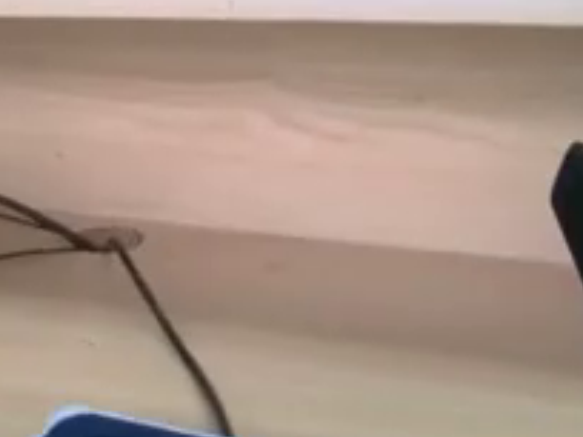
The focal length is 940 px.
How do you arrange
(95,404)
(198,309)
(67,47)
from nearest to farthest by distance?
(95,404)
(198,309)
(67,47)

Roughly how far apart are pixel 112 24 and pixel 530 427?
0.349 m

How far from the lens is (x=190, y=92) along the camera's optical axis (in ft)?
1.967

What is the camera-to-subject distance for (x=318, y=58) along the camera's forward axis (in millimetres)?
573

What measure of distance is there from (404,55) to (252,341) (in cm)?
19.5

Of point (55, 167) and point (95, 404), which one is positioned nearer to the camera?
point (95, 404)

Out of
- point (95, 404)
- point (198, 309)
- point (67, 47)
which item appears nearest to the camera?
point (95, 404)

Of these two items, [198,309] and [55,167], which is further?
[55,167]

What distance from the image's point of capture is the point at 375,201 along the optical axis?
59.6 cm

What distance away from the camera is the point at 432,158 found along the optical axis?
1.898 ft

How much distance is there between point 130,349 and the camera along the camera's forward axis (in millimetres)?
474

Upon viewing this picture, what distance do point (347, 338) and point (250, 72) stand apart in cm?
18.8

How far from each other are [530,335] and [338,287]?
10.7 cm

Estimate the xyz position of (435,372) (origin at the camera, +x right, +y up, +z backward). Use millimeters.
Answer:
(67, -74, -463)

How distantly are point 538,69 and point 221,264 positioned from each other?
0.212 m

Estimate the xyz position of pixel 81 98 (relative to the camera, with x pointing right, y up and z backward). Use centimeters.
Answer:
(-14.2, 8.2, -61.7)

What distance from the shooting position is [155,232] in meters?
0.616

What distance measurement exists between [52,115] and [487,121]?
11.11 inches

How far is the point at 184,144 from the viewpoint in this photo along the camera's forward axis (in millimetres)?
613

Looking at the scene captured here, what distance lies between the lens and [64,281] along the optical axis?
0.548 meters

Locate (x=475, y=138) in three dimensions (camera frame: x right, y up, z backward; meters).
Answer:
(0.105, 0.047, -0.568)

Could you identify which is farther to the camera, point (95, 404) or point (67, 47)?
point (67, 47)

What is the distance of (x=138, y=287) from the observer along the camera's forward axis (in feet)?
1.769
